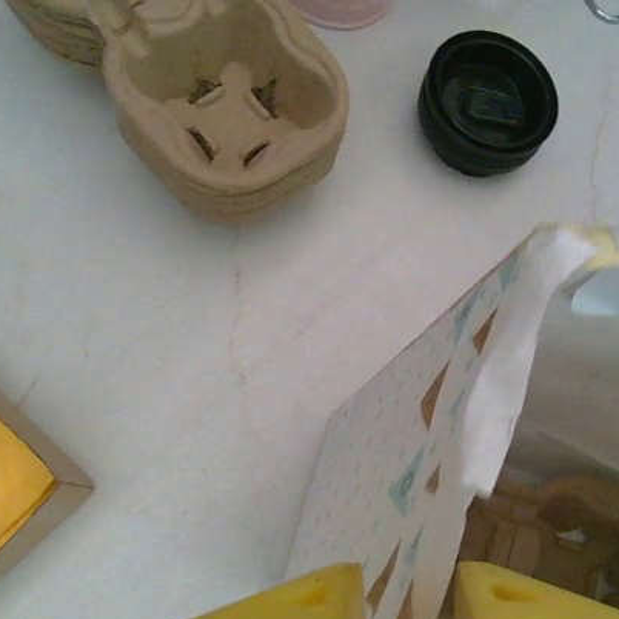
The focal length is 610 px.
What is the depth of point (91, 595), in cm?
30.7
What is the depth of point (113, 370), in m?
0.333
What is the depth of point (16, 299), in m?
0.329
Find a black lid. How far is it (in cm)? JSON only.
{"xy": [488, 107], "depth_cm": 40.3}
